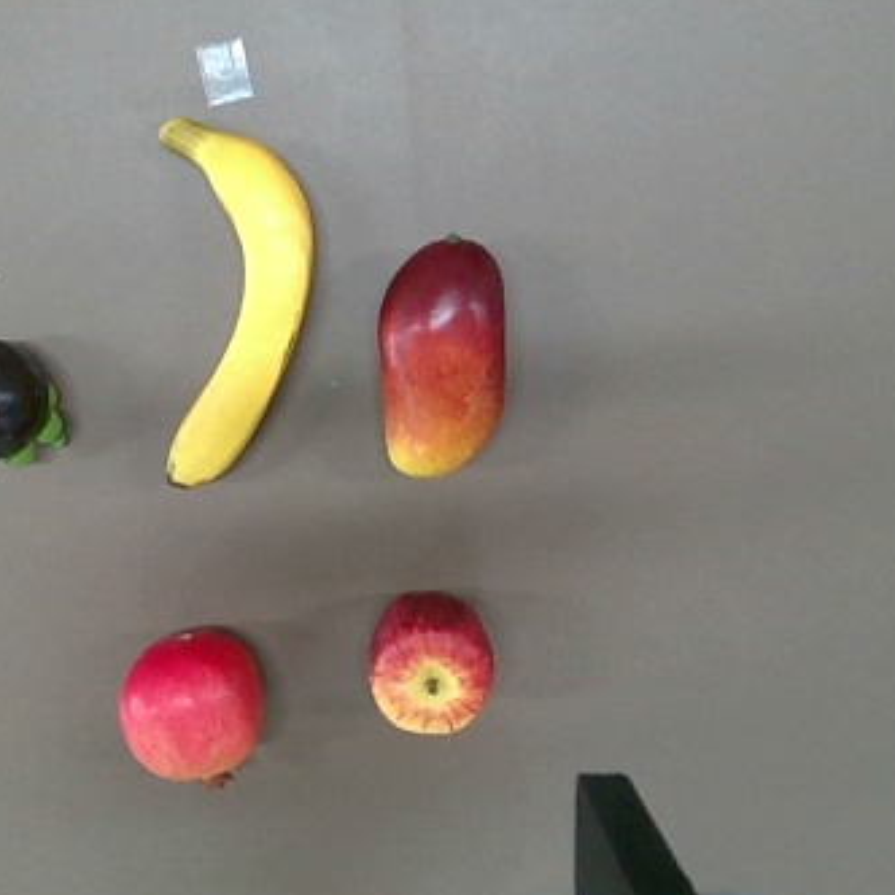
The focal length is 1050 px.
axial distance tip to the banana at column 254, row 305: 37 centimeters
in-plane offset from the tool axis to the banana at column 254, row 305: 3 centimeters left, then 8 centimeters up
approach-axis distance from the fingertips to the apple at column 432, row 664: 37 centimeters
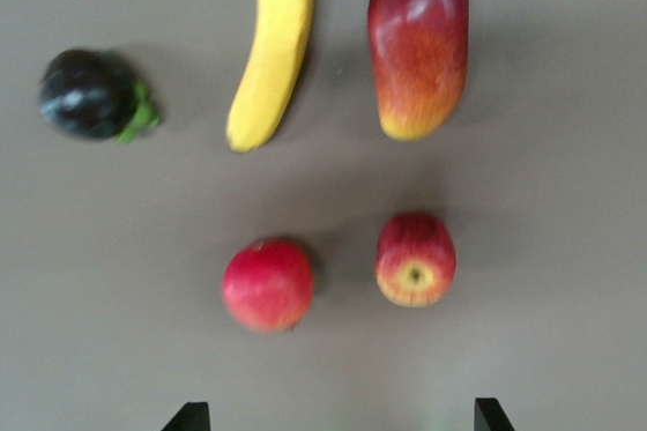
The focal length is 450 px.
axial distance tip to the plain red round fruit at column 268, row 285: 21 centimeters
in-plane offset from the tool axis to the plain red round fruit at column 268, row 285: 8 centimeters left, then 1 centimeter up
